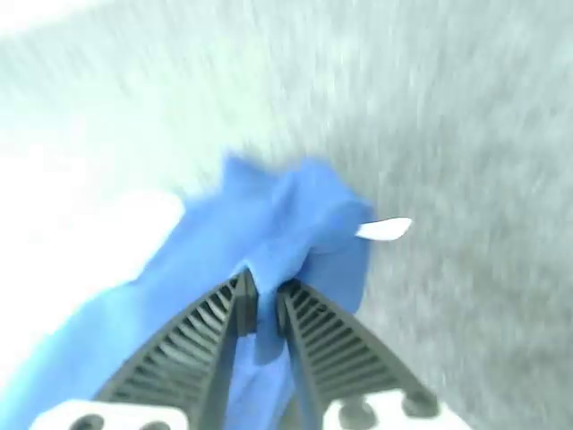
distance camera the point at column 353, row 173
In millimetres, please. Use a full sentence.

The image puts the point at column 353, row 173 at a depth of 301 millimeters.

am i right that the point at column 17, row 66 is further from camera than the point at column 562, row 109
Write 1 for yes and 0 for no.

1

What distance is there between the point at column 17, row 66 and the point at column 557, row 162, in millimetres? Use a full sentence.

The distance from the point at column 17, row 66 to the point at column 557, row 162 is 476 millimeters.

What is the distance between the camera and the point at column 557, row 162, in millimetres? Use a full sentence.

As far as I can tell, the point at column 557, row 162 is 268 millimeters from the camera.

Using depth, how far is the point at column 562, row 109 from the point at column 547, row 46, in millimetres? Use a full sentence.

The vector from the point at column 562, row 109 to the point at column 547, row 46 has a length of 47 millimeters.

